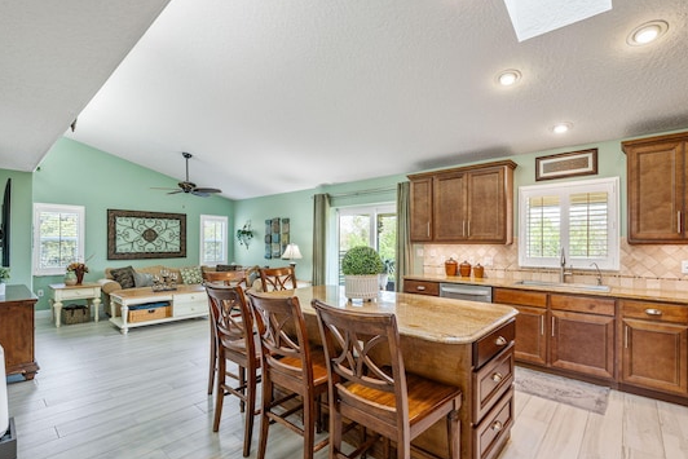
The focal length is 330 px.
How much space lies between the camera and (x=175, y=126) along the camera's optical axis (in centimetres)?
510

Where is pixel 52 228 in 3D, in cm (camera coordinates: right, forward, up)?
(-550, 634, 1)

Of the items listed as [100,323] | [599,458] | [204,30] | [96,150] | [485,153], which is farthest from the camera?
[96,150]

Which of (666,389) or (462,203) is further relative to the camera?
(462,203)

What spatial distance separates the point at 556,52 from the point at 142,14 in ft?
8.90

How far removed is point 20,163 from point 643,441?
271 inches

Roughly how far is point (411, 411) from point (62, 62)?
8.85 feet

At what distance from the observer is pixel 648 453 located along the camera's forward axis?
2.09m

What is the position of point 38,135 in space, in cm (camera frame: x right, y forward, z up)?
(-288, 320, 88)

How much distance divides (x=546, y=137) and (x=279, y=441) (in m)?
3.89

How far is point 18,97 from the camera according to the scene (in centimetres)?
243

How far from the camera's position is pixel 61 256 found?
6.39m

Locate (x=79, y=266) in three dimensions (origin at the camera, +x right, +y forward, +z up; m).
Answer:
(-4.75, 6.00, -0.68)

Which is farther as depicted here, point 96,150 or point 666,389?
point 96,150

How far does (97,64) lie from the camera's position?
79.6 inches

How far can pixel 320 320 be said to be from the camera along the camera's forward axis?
156 cm

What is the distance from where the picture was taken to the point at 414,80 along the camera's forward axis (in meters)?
3.09

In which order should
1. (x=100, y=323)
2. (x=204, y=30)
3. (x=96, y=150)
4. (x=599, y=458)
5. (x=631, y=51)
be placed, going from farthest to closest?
(x=96, y=150), (x=100, y=323), (x=204, y=30), (x=631, y=51), (x=599, y=458)

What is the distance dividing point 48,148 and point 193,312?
10.7 feet

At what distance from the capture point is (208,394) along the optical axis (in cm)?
289

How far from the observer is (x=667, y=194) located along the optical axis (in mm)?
3002

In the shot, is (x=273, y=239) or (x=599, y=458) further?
(x=273, y=239)

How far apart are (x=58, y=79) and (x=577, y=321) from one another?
4552 millimetres
